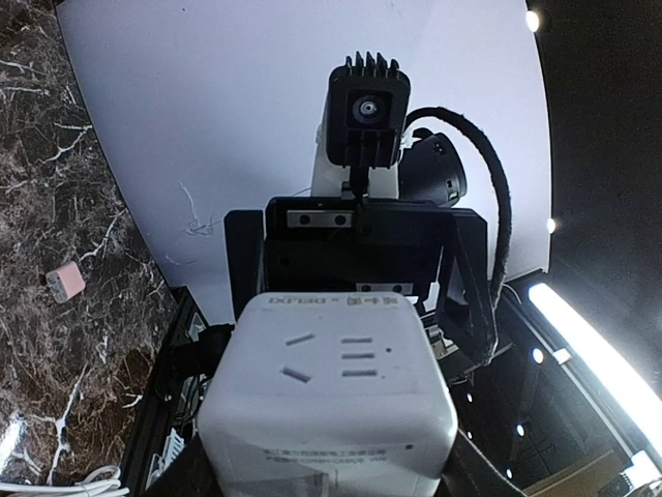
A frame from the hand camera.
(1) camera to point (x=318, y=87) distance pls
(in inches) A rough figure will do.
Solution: About 25 in.
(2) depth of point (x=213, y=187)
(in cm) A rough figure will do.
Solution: Approximately 69 cm.
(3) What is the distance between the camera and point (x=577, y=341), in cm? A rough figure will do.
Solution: 56 cm or so.
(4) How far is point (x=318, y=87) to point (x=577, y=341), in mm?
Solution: approx 714 mm
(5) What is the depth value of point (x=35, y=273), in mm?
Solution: Depth: 338 mm.
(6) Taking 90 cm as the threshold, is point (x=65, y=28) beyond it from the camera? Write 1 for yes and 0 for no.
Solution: 0
